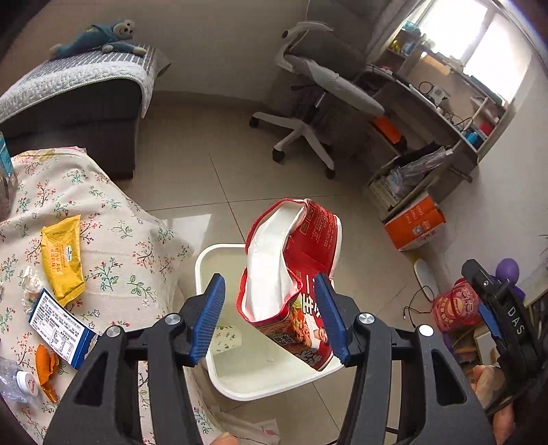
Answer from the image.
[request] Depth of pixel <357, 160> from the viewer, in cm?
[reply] 149.3 cm
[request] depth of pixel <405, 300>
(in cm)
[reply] 80.3 cm
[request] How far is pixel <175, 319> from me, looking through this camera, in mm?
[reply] 74 mm
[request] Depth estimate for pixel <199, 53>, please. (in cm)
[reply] 76.2 cm
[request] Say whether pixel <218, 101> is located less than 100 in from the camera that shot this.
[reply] Yes
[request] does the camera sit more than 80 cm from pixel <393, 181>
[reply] Yes
